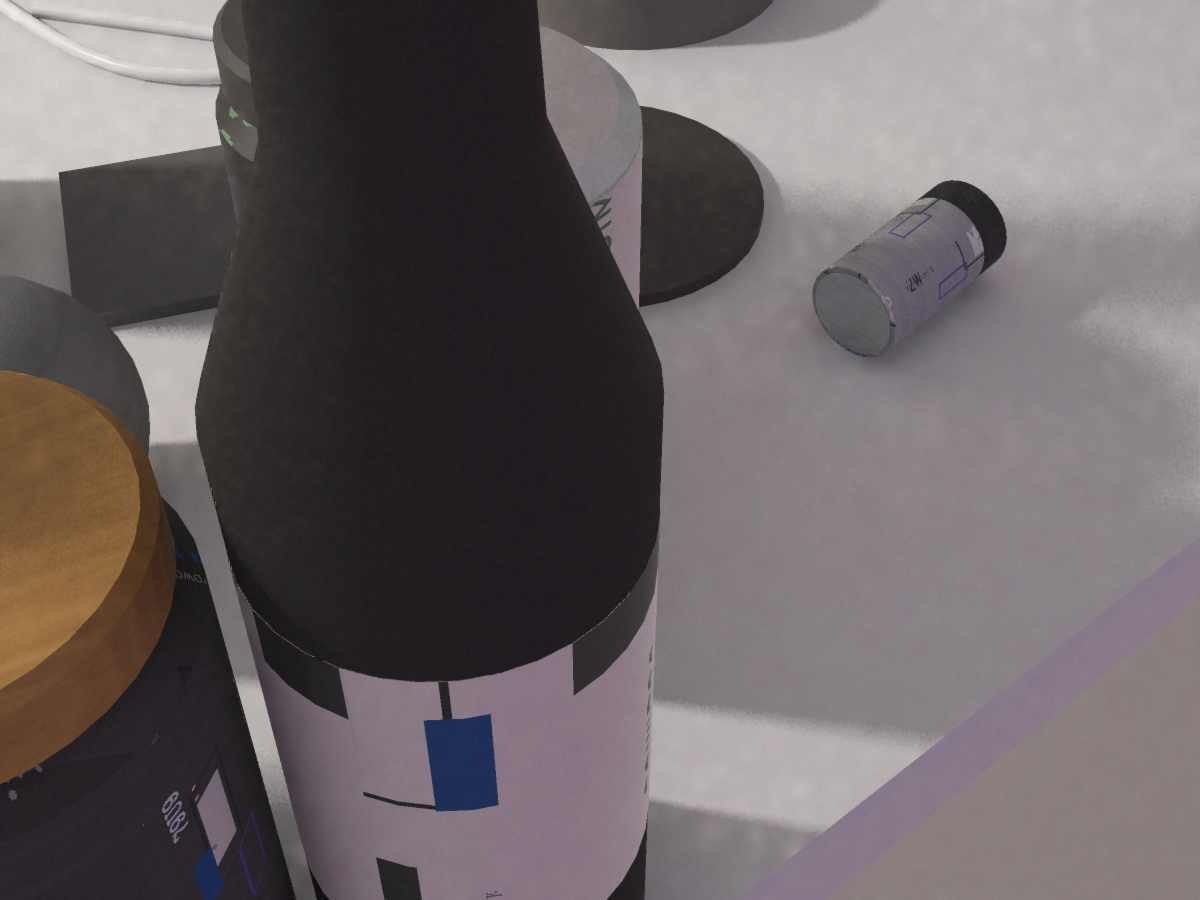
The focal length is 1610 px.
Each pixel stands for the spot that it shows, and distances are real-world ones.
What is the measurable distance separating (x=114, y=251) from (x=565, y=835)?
10.22 inches

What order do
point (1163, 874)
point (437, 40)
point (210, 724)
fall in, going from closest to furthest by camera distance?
point (437, 40) → point (210, 724) → point (1163, 874)

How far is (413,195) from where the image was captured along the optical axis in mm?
166

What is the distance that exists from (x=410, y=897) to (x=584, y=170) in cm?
11.9

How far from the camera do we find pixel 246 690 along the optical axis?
0.341 m

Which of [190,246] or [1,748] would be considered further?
[190,246]

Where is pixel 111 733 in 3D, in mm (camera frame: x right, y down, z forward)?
(-60, 35, 198)

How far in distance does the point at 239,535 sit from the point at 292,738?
4.3cm

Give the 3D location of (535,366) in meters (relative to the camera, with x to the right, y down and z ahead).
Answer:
(-0.007, -0.009, 0.180)

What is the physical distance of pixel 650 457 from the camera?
20.1cm

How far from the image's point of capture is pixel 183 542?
0.221m

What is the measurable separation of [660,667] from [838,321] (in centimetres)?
11.4

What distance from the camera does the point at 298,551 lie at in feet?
0.622

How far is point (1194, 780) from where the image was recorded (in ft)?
4.662

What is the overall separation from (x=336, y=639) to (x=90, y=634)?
0.029 m

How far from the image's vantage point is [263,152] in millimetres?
173

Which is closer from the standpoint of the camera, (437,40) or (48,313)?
(437,40)

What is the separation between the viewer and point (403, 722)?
20.9 cm

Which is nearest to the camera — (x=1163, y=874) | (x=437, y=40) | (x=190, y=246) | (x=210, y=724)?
(x=437, y=40)

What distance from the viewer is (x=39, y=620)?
188 millimetres

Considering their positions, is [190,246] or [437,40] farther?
[190,246]

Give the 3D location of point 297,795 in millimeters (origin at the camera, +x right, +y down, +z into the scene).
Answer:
(-46, 53, 245)

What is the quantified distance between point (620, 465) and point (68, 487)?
0.070 metres
